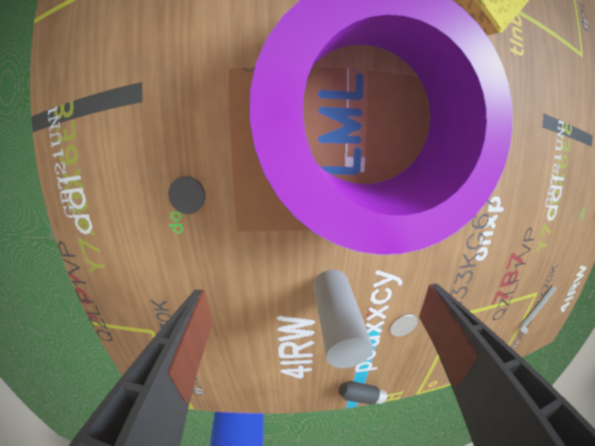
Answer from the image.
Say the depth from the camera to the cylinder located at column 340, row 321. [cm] 12.0 centimetres
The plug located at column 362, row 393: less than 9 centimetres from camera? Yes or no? no
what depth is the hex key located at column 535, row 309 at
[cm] 20.2 centimetres
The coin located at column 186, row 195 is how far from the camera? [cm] 13.6 centimetres
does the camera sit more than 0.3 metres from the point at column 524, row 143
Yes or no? no
